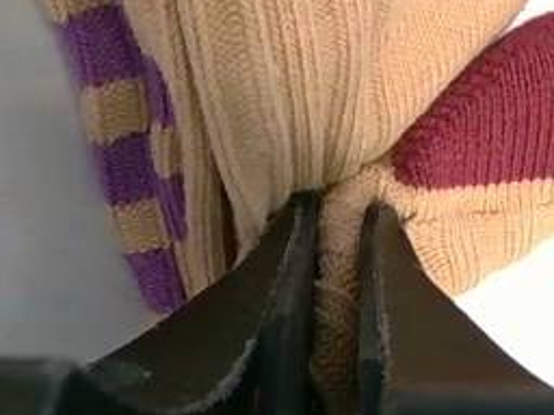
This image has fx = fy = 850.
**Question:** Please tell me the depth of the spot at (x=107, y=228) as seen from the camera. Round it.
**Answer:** About 6 in from the camera.

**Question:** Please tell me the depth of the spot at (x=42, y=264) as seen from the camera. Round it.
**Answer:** About 5 in from the camera.

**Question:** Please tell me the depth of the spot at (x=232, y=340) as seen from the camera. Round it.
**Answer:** About 3 in from the camera.

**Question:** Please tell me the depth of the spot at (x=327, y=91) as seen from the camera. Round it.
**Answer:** About 5 in from the camera.

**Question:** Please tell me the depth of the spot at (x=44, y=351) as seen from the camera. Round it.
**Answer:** About 6 in from the camera.

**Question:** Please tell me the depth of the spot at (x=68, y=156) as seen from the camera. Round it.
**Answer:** About 5 in from the camera.

